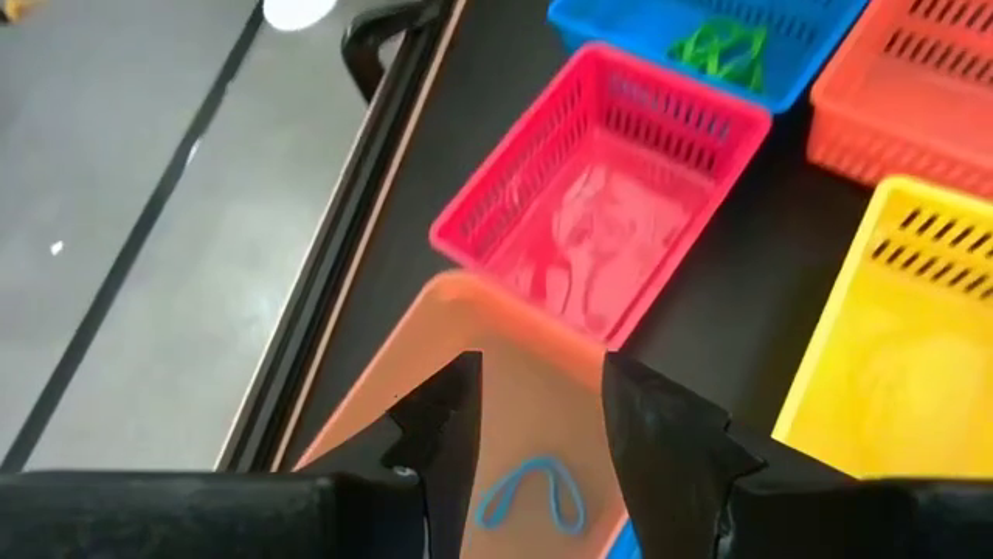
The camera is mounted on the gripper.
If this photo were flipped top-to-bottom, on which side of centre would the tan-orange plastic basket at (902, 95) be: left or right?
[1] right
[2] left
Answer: 1
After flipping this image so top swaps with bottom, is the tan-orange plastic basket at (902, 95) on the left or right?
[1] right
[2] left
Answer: 1
